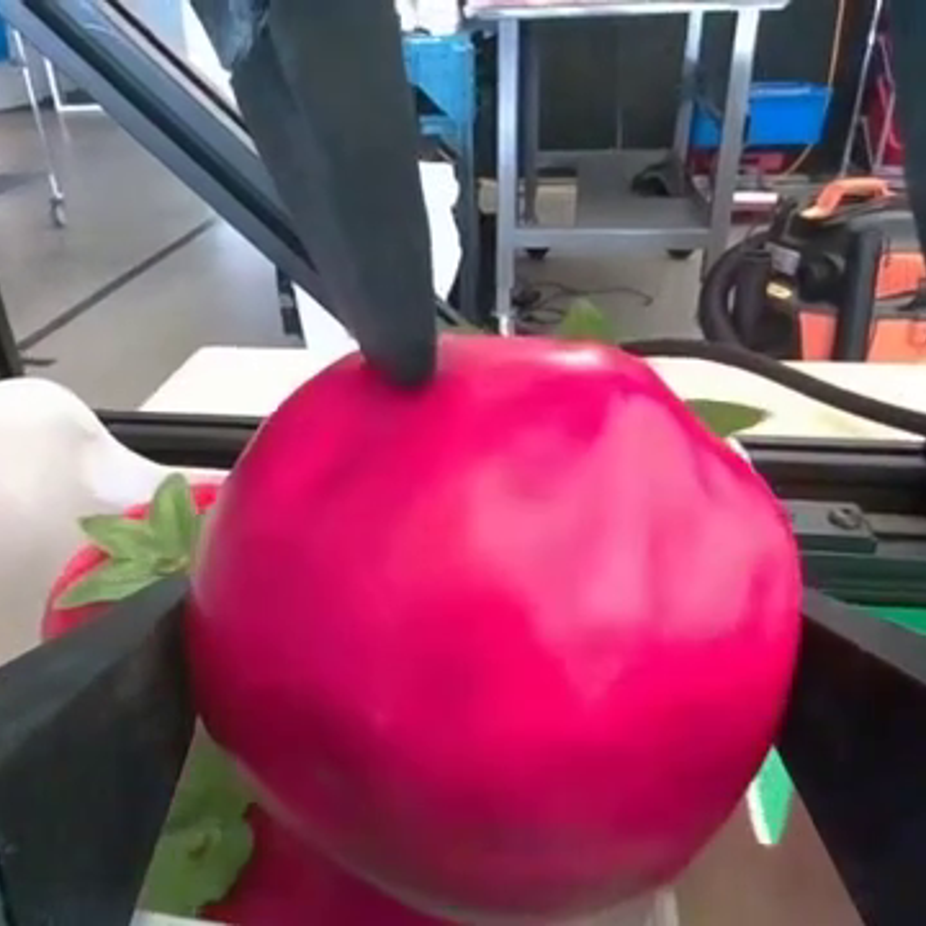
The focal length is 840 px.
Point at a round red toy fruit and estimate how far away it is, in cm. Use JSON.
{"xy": [495, 613], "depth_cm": 7.6}
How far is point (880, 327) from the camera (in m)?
1.542
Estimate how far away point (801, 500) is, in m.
0.265
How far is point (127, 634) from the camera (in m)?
0.084
